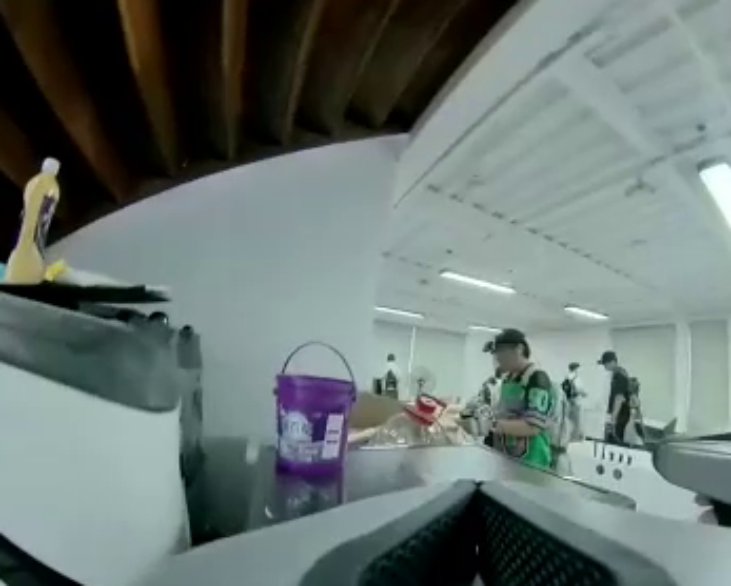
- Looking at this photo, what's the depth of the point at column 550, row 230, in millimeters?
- Around 2800 millimeters.
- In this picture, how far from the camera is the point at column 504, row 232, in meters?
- Around 3.042 meters.
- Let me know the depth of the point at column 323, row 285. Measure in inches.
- Around 68.7 inches.
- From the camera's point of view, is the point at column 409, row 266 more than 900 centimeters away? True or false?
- False.
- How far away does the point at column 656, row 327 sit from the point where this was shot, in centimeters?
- Around 382.2 centimeters.
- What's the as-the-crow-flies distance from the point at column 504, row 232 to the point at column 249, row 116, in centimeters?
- Around 252.1 centimeters.
